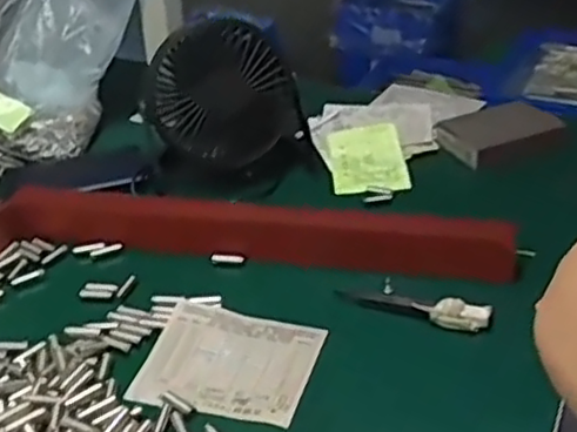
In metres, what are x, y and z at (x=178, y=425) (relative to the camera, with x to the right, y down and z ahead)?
(-0.064, 0.122, 0.473)

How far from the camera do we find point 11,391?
501mm

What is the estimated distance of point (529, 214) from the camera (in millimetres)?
704

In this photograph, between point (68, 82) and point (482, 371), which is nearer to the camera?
point (482, 371)

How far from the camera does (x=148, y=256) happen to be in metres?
0.640

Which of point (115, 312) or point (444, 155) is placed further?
point (444, 155)

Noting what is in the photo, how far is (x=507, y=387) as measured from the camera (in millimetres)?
485

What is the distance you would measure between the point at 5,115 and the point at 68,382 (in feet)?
1.141

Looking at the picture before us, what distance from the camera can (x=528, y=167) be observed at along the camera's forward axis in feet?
2.294

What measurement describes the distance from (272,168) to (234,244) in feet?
0.452

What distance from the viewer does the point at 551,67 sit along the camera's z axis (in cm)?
151.9

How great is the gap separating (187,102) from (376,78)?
1504mm

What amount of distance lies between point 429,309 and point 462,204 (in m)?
0.185

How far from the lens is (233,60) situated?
68.6 cm

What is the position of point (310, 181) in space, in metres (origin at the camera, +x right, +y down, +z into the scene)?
(0.020, -0.031, 0.727)

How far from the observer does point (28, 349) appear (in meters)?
0.550

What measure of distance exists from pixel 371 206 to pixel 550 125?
17.8 centimetres

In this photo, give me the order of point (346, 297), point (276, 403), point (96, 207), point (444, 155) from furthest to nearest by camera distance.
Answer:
1. point (444, 155)
2. point (96, 207)
3. point (346, 297)
4. point (276, 403)

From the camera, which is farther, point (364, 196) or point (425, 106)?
point (425, 106)

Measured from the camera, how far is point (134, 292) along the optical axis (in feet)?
1.984

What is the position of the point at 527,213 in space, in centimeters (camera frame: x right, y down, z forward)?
(20.8, -0.3, 70.4)

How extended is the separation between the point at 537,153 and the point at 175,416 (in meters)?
0.397

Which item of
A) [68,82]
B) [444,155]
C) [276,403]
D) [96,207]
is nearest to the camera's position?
[276,403]
